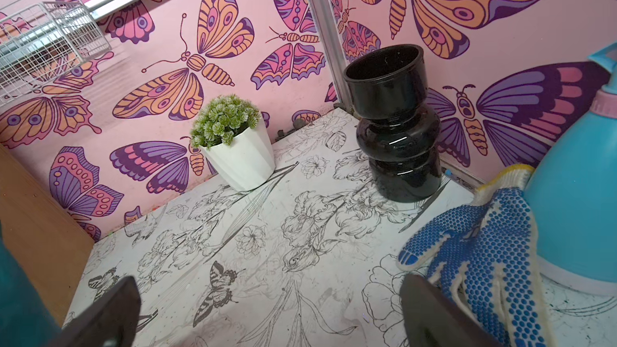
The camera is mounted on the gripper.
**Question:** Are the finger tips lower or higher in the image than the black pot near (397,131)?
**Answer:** lower

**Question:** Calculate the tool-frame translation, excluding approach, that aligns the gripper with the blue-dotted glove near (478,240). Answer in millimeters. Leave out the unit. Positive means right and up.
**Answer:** [+192, -105]

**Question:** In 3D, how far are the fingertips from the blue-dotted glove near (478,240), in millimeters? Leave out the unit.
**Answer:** 252

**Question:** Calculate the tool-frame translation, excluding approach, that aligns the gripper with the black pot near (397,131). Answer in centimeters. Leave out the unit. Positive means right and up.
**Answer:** [+15.4, -5.6]

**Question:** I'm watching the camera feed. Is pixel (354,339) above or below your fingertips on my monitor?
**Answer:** below

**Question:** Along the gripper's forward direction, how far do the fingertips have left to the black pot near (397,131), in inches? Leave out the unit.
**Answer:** 9.6

